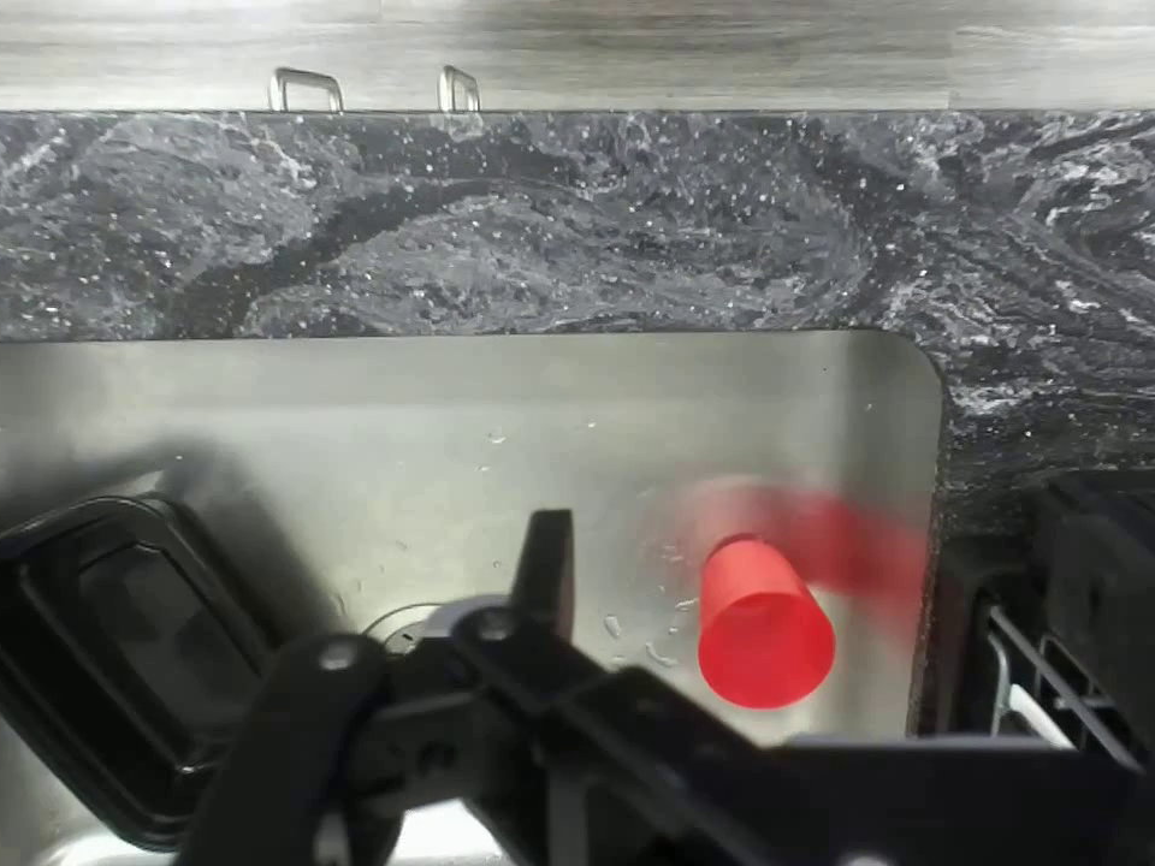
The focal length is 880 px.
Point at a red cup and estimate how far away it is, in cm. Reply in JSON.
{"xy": [766, 633], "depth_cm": 48.4}
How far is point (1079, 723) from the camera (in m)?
0.311
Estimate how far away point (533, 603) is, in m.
0.125
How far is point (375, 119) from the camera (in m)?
0.328
